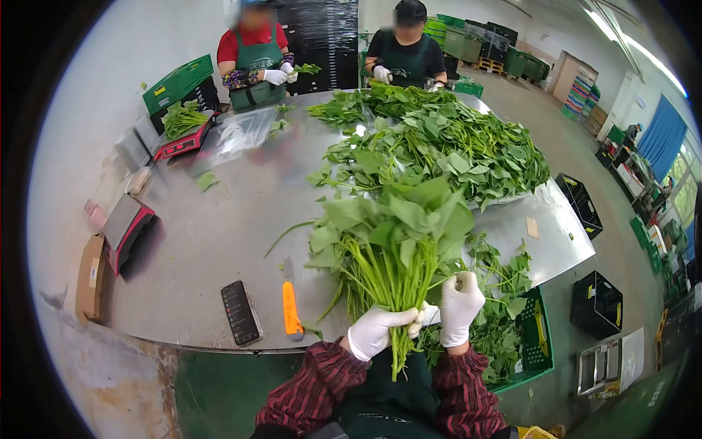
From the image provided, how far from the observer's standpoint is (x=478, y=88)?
2523mm

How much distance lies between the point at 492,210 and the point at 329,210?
23.86 inches

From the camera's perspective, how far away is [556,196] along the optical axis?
0.761 m

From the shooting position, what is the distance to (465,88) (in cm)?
267.6

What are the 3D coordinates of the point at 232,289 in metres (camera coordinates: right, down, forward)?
(-0.356, 0.149, 0.484)

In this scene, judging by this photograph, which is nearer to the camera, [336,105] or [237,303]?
[237,303]

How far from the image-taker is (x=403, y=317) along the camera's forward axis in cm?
30.8

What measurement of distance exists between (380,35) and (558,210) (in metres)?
1.333

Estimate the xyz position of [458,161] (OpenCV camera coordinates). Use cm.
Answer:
(22.8, -18.2, 53.6)

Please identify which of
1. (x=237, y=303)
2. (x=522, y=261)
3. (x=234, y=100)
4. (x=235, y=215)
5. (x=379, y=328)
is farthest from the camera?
(x=234, y=100)

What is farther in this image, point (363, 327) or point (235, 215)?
point (235, 215)

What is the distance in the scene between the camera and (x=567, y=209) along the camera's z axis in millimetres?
735

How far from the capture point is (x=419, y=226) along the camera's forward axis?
0.255 metres

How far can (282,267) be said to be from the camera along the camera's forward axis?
544 mm

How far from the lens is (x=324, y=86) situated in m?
2.247

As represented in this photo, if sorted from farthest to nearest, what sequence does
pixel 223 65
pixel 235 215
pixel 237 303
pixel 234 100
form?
pixel 234 100
pixel 223 65
pixel 235 215
pixel 237 303

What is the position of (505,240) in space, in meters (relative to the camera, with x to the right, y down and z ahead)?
(0.430, 0.030, 0.627)

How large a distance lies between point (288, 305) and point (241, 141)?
0.801m

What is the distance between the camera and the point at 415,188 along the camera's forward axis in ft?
0.814

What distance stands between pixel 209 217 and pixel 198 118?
0.664 metres

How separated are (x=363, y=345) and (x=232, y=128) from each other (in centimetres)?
120.0

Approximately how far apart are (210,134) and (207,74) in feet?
3.436

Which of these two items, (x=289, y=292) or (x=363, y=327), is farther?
(x=289, y=292)
